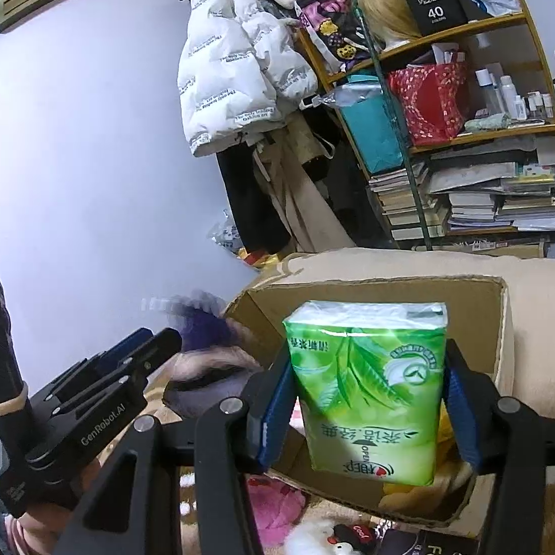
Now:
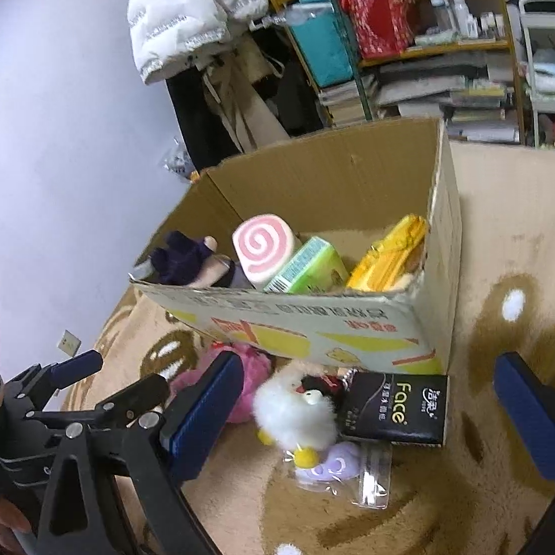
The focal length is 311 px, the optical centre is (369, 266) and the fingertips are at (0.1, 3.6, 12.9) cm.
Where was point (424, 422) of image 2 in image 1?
out of view
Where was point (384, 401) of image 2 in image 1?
out of view
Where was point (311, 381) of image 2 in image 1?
[343, 531]
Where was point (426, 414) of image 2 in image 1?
out of view
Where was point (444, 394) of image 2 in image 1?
out of view
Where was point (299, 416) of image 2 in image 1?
out of view
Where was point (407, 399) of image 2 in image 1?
out of view
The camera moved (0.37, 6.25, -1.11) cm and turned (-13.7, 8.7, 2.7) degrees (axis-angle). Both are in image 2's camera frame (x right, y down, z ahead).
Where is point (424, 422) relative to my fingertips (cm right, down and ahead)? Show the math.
In image 1: out of view, so can't triangulate
Depth by eye ≈ 16.4 cm
Right of the camera ≈ 3.2 cm
Down from the camera ≈ 9.2 cm
Offset = (right, down, depth) − fingertips = (3.2, 9.2, 16.4) − (0.1, 3.6, 12.9) = (3.1, 5.6, 3.5) cm
Is that point where the fingertips would close? no
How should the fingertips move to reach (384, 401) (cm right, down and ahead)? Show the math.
In image 1: out of view, so can't triangulate
Depth by eye ≈ 17.9 cm
Right of the camera ≈ 1.0 cm
Down from the camera ≈ 8.4 cm
Offset = (right, down, depth) − fingertips = (1.0, 8.4, 17.9) − (0.1, 3.6, 12.9) = (0.9, 4.8, 5.0) cm
Is that point where the fingertips would close? no
